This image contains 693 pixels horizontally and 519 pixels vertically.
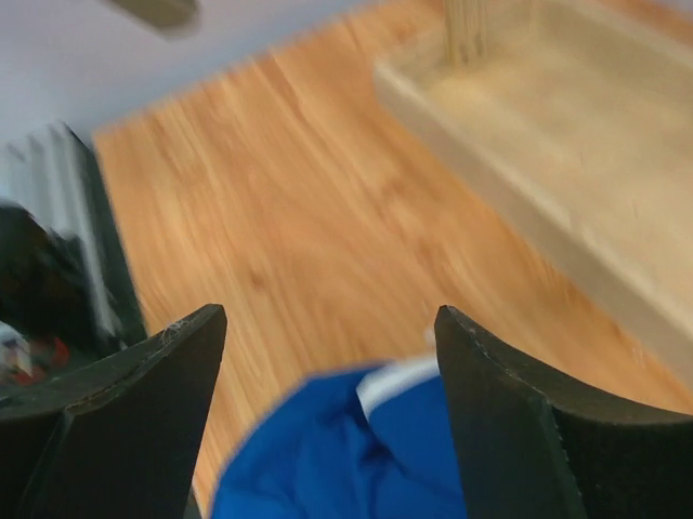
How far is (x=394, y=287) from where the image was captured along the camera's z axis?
425 millimetres

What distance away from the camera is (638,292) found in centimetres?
33.3

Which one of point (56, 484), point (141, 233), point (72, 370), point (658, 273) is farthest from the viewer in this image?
point (141, 233)

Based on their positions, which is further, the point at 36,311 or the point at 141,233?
the point at 141,233

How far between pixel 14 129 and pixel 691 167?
2.576 ft

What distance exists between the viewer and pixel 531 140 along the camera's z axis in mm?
479

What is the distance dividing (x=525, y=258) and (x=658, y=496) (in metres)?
0.390

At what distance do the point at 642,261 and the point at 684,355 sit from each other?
0.094m

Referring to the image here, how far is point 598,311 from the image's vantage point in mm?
380

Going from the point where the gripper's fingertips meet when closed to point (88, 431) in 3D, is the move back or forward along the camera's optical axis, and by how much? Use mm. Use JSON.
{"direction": "back", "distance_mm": 76}

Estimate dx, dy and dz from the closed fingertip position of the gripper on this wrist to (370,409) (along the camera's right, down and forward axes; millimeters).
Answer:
(22, 87, 180)

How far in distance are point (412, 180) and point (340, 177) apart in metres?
0.078

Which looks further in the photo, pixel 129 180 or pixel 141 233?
pixel 129 180

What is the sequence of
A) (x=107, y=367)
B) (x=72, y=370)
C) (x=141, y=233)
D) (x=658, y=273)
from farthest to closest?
(x=141, y=233), (x=72, y=370), (x=658, y=273), (x=107, y=367)

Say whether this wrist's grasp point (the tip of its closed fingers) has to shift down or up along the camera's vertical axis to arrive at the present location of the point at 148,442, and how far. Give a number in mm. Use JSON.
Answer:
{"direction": "down", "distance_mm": 19}

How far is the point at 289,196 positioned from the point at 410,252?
152mm

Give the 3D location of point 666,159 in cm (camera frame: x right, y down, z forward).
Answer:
(30.5, -9.5, 43.7)

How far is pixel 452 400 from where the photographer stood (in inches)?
5.04

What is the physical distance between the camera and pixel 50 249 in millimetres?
414

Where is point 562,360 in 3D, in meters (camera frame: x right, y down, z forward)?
(0.171, 0.080, 0.365)

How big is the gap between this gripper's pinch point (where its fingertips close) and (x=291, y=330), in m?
0.280

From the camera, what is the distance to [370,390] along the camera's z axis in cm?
33.6

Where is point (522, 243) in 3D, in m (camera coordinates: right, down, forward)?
(0.161, -0.014, 0.425)

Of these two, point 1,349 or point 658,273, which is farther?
point 1,349

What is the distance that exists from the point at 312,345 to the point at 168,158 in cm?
32.1

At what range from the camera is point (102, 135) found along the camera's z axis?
24.45 inches

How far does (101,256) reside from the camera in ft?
1.661
